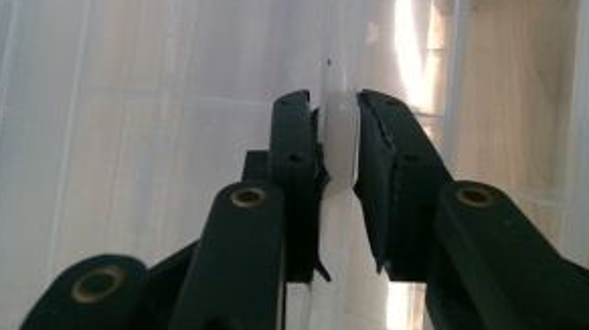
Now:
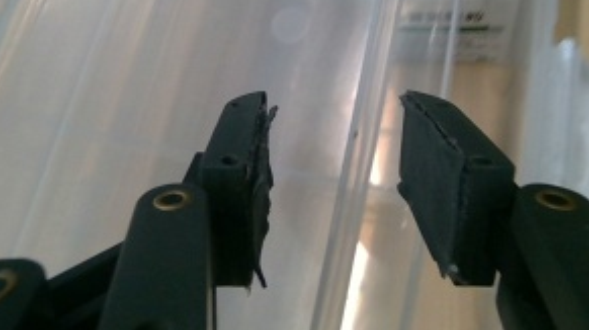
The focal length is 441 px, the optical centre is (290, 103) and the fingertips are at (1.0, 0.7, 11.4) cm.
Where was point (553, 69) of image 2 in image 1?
out of view
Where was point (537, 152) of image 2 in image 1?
out of view
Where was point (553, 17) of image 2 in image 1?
out of view
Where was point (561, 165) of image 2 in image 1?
out of view
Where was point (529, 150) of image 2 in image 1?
[585, 58]
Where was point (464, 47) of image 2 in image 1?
out of view
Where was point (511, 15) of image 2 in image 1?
out of view
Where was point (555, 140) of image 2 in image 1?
out of view
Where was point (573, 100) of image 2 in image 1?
out of view
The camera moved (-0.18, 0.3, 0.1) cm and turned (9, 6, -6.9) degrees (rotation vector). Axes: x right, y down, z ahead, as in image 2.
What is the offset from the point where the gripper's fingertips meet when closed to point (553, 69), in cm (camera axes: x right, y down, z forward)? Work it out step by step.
Same point in image 1: out of view, so can't triangulate
Depth by eye ≈ 15.8 cm
Right of the camera = (x − centre x) × depth / focal length = (553 − 290) × 15.8 / 441 = 9.4 cm
Down from the camera = (y − centre y) × depth / focal length = (69 − 103) × 15.8 / 441 = -1.2 cm
Offset = (right, down, depth) − fingertips = (9.4, -1.2, 15.8) − (1.0, 0.7, 11.4) = (8.4, -1.9, 4.4) cm
If I closed now, would that point be between the fingertips? no
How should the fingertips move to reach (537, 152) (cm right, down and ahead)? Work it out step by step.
Same point in image 1: out of view, so can't triangulate
Depth by eye ≈ 15.3 cm
Right of the camera = (x − centre x) × depth / focal length = (537 − 290) × 15.3 / 441 = 8.6 cm
Down from the camera = (y − centre y) × depth / focal length = (152 − 103) × 15.3 / 441 = 1.7 cm
Offset = (right, down, depth) − fingertips = (8.6, 1.7, 15.3) − (1.0, 0.7, 11.4) = (7.6, 1.0, 3.9) cm
If I closed now, would that point be between the fingertips? no
